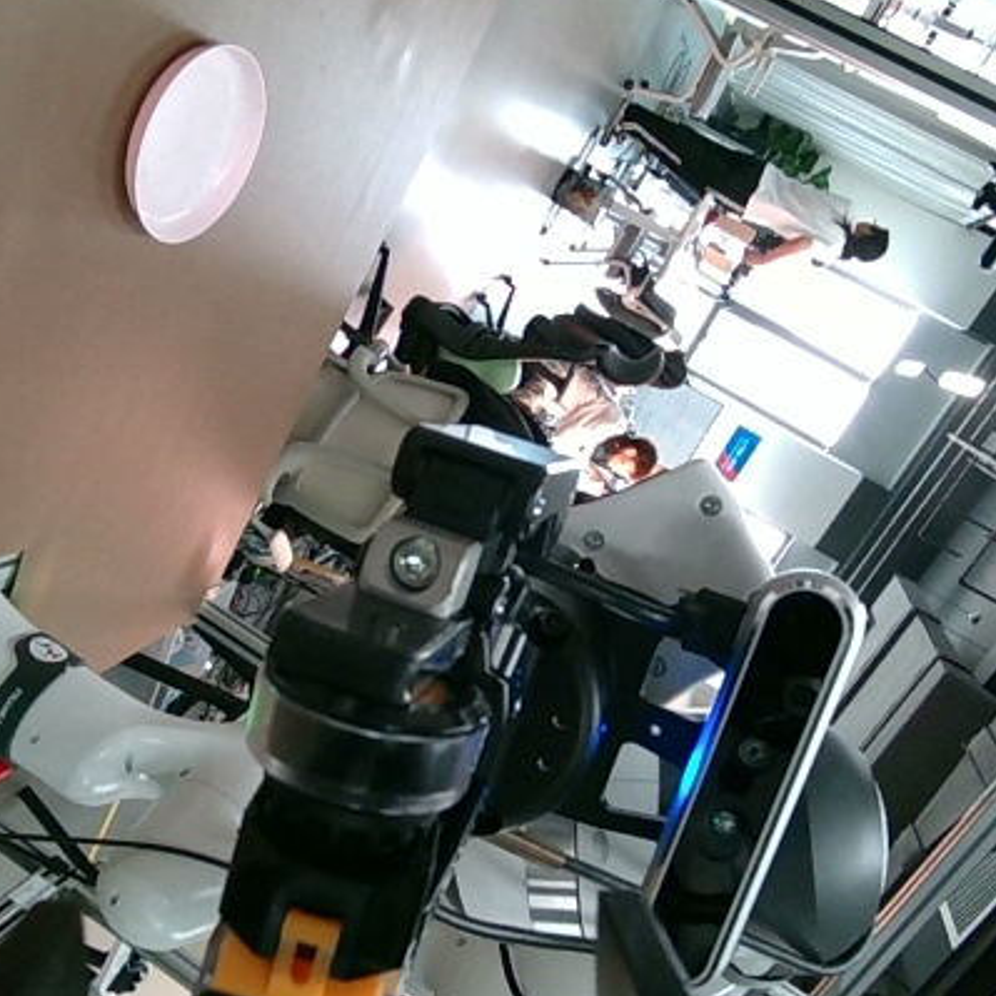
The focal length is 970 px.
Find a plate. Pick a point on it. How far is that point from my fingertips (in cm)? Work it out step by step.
Where the fingertips would meet: at (346, 920), depth ~ 16.4 cm
Plate: at (203, 113), depth ~ 89.8 cm
Forward = object depth - fingertip depth = 89.8 - 16.4 = 73.4 cm
Right of the fingertips ~ -18.0 cm
Down from the fingertips ~ -47.4 cm
Total distance = sqrt(forward**2 + right**2 + down**2) = sqrt(73.4**2 + (-18.0)**2 + (-47.4)**2) = 89.2 cm
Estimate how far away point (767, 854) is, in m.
0.258
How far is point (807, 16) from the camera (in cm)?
124.9
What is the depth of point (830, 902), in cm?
35.4
